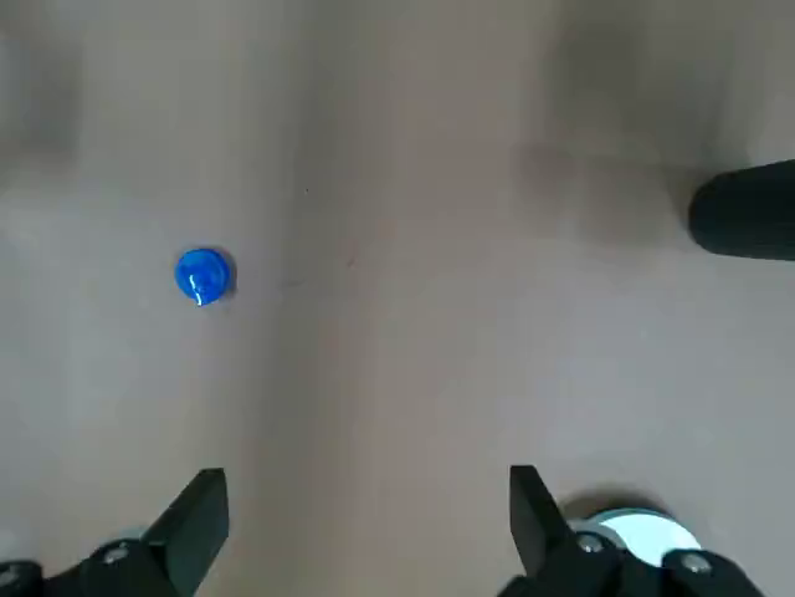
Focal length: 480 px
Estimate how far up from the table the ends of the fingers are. 42.6 centimeters
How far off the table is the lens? 57.3 centimeters
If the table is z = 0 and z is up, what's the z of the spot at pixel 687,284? 0.0 centimeters
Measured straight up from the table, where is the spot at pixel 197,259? 3.0 centimeters
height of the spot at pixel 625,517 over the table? 2.4 centimeters
